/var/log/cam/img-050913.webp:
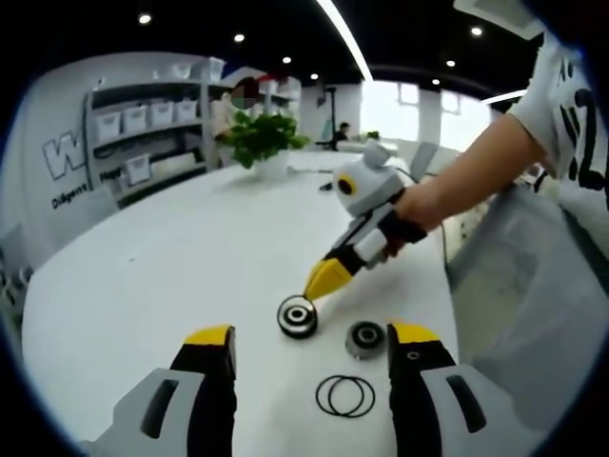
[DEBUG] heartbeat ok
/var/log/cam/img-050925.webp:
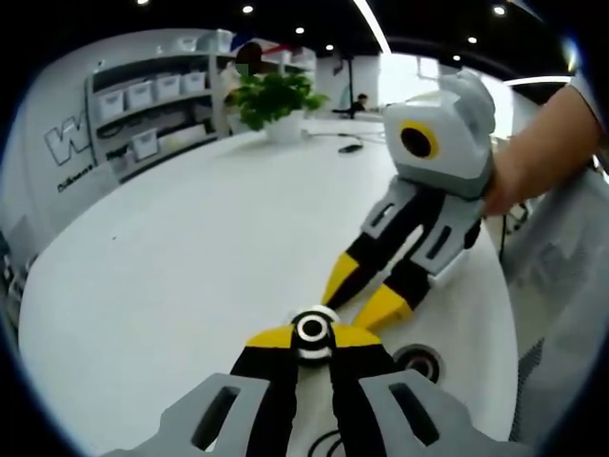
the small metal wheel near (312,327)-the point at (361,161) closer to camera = small metal wheel near (312,327)
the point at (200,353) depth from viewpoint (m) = 0.12
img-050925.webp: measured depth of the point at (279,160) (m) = 0.50
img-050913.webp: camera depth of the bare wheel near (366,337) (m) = 0.18
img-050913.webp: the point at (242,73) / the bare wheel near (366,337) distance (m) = 4.05
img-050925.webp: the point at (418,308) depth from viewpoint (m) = 0.15
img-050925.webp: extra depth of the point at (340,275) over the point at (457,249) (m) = 0.05
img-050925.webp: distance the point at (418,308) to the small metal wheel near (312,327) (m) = 0.10
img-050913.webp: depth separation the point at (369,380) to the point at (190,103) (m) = 1.51
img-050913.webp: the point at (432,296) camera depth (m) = 0.24
